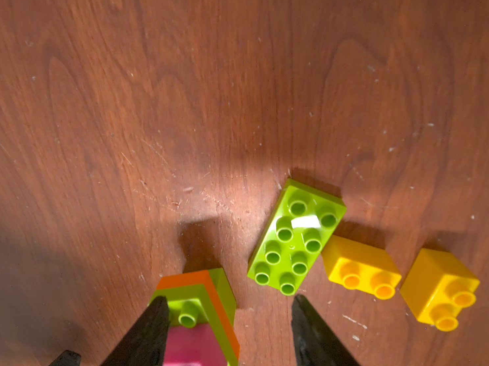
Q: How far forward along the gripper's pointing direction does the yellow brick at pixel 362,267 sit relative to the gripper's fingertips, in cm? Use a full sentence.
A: The remaining forward travel before the fingers are even with the yellow brick at pixel 362,267 is 2 cm.
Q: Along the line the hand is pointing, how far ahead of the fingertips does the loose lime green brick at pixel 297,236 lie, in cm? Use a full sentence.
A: In the gripper's forward direction, the gap from the tips to the loose lime green brick at pixel 297,236 measures 3 cm.
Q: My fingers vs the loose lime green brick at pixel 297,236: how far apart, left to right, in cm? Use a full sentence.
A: The TCP must translate sideways to align with the loose lime green brick at pixel 297,236, by 3 cm to the right.
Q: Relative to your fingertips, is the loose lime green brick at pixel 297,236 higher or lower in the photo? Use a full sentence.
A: The loose lime green brick at pixel 297,236 is higher in the photo.
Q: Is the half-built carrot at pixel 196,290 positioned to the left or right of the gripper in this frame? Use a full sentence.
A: To reach the half-built carrot at pixel 196,290, the hand has to go left.
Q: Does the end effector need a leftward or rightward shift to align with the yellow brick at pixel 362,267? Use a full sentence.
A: Relative to the gripper, the yellow brick at pixel 362,267 is on the right.
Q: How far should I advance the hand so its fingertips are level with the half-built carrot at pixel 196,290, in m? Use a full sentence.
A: Along the gripper's pointing direction, the half-built carrot at pixel 196,290 lies ahead of the fingertips by 0.02 m.
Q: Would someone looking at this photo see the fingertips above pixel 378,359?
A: Yes.
